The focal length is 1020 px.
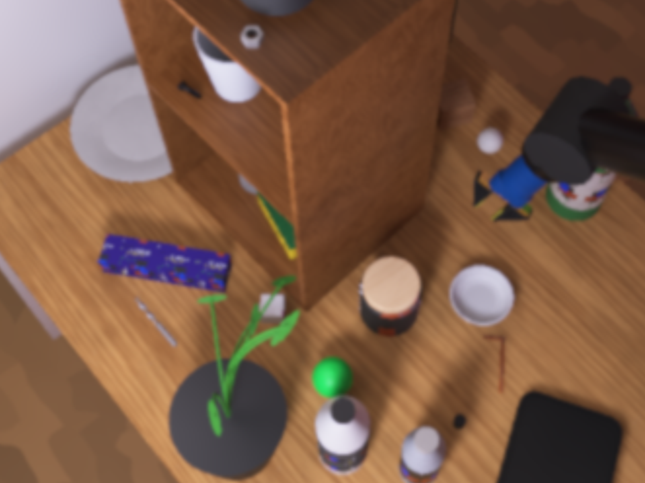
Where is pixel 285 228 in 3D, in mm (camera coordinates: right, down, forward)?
(-54, -19, 1502)

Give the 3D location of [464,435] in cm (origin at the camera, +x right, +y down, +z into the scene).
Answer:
(19.6, 26.5, 141.7)

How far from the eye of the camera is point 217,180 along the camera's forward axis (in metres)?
1.582

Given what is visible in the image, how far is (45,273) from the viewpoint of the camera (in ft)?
5.027

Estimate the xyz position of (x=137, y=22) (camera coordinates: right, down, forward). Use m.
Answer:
(-0.224, -0.265, 1.222)

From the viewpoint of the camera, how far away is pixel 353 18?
1025 mm

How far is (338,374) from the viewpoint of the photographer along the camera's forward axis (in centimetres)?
140.0

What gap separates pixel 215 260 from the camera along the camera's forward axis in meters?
1.492

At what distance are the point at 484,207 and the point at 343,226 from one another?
30.6 cm

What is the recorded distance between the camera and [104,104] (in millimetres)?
1644

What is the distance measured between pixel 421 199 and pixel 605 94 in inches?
15.07

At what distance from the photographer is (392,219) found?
148.6 centimetres

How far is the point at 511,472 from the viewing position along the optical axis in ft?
4.567

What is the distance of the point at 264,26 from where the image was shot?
1022 millimetres

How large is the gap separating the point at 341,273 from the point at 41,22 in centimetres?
57.6
